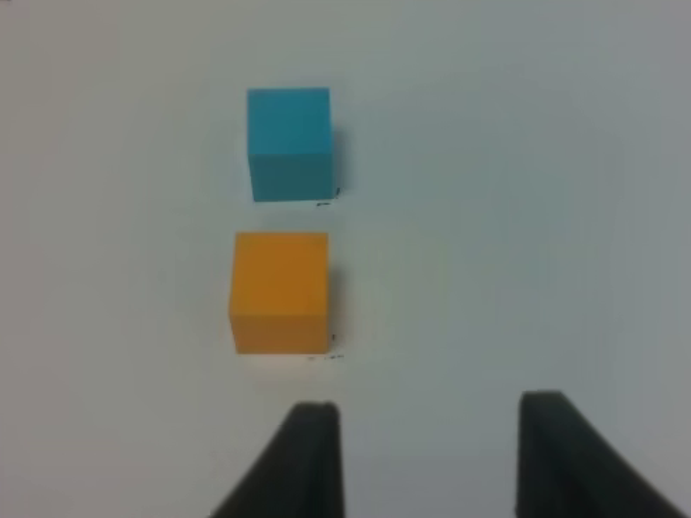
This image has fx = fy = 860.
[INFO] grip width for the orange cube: 41 millimeters.
